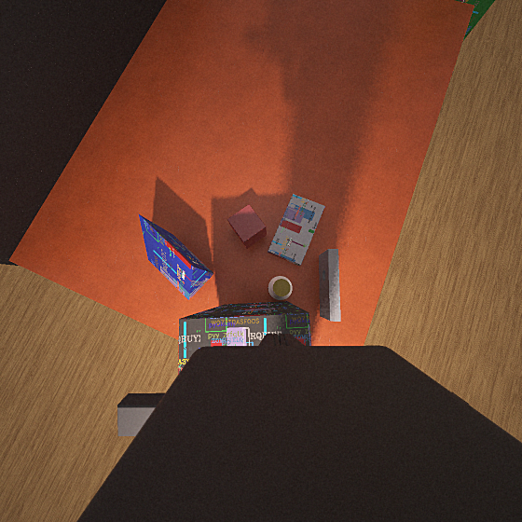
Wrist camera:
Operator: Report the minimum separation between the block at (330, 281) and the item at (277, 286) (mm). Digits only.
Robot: 74
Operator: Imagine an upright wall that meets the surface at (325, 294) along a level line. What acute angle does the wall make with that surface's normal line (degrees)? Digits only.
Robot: 88
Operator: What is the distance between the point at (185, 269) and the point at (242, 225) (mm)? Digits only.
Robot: 147
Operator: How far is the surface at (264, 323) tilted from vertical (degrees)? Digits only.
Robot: 90
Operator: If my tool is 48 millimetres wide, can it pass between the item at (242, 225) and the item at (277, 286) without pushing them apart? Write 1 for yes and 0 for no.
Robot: 1
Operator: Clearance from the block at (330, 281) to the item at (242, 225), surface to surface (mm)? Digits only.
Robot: 135
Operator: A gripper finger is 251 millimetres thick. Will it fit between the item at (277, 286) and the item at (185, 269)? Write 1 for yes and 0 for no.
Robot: 0
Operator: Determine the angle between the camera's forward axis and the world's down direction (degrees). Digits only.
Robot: 9
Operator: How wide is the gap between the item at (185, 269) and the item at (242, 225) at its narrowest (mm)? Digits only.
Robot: 99
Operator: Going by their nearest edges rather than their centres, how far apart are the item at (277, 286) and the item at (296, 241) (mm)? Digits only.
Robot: 46
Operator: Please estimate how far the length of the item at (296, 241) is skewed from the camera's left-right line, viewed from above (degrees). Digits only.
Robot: 66
